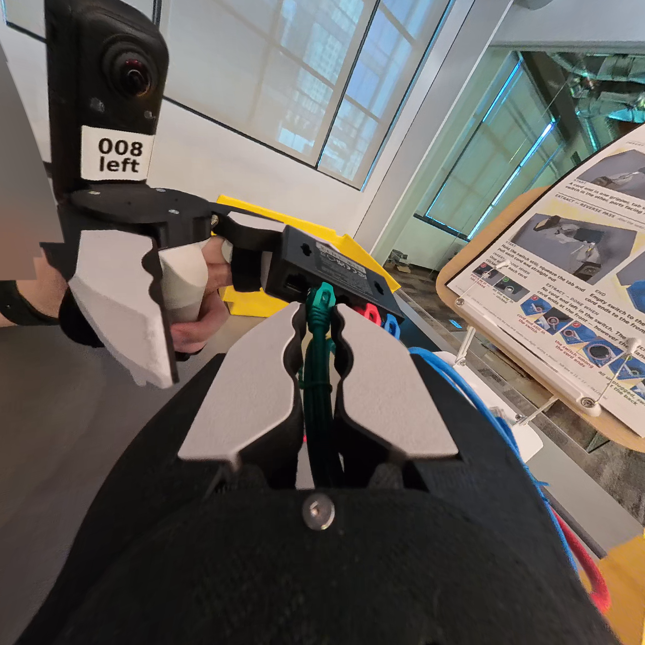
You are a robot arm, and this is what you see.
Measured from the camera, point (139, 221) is 14 centimetres away.
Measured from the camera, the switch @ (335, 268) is 16 centimetres away.
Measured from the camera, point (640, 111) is 293 centimetres away.
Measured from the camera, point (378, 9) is 236 centimetres away.
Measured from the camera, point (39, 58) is 167 centimetres away.
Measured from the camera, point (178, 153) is 227 centimetres away.
